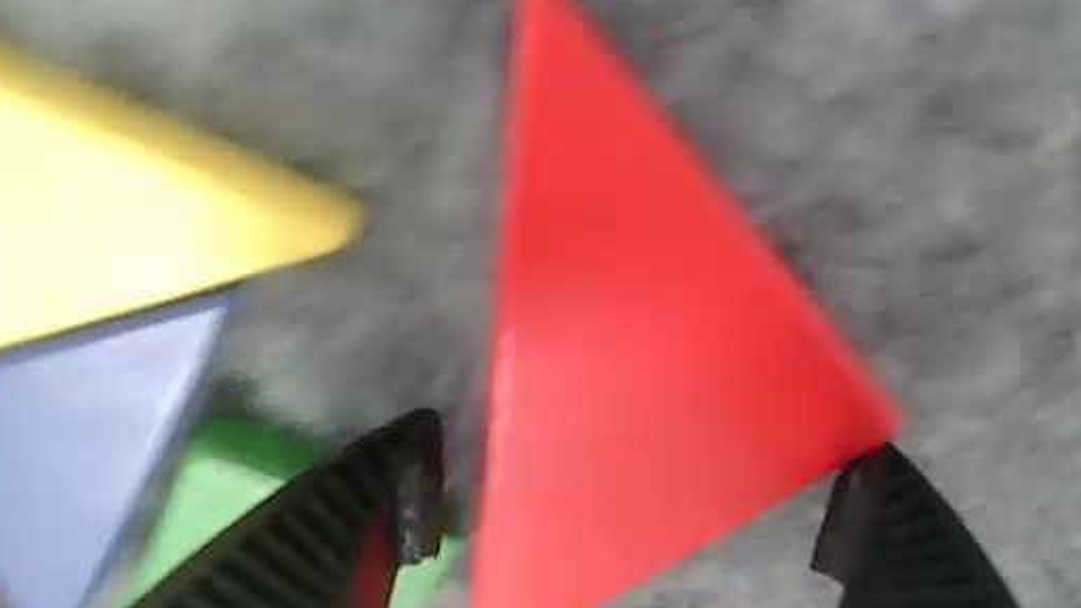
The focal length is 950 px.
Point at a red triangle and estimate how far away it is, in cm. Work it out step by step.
Pixel: (676, 386)
Opposite edges: (497, 319), (845, 346)
Span in pixels = √((845 − 497)² + (346 − 319)²) = 349 px
True span ≈ 4.2 cm
Depth = focal length × true span ÷ span in pixels = 950 × 4.2 ÷ 349 = 11.4 cm
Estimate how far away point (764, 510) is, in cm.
13.2
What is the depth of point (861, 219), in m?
0.110
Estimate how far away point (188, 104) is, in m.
0.102
